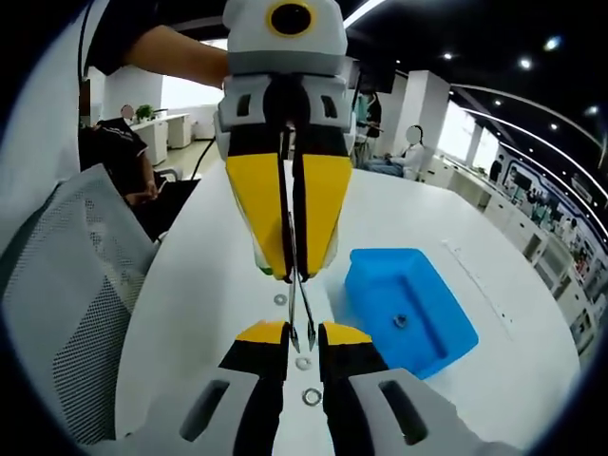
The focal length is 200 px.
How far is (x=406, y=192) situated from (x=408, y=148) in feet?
6.369

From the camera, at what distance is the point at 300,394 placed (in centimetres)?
13.7

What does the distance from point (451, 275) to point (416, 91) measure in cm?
444.7

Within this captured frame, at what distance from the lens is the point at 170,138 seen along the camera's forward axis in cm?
298.4

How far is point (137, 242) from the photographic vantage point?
8.32 inches

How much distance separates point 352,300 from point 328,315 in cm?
3.8

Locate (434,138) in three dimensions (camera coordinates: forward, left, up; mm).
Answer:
(3359, -2794, 2048)

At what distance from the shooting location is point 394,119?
368.6cm

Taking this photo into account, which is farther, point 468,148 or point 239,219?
point 468,148

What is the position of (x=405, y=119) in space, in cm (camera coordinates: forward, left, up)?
(342.9, -212.5, 242.7)

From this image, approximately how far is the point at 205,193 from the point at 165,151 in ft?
11.157

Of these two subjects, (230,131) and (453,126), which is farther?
(453,126)

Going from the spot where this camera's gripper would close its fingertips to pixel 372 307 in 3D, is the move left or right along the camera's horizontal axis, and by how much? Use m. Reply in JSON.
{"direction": "right", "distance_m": 0.065}

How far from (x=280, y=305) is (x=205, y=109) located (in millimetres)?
4637

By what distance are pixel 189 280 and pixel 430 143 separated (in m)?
4.731

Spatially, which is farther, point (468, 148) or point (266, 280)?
point (468, 148)

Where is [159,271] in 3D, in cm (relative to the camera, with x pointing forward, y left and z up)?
(21.4, 19.7, -5.2)

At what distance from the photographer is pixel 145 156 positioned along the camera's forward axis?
69.0 centimetres

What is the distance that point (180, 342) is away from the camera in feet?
0.496

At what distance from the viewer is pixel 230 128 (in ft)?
0.259

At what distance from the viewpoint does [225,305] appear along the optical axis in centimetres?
20.3

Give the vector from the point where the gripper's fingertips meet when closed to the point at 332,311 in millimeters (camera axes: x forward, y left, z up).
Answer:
(98, -28, -31)

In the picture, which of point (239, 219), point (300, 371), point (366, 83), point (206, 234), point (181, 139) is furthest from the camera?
point (181, 139)

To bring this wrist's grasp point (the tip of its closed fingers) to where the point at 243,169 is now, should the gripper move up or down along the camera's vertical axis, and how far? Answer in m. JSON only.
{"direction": "up", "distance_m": 0.086}

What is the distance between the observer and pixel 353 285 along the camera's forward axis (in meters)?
0.231

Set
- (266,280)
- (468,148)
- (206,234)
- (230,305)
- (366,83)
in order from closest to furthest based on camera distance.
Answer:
(230,305) < (266,280) < (206,234) < (366,83) < (468,148)

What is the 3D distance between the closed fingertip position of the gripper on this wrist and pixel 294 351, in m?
0.076
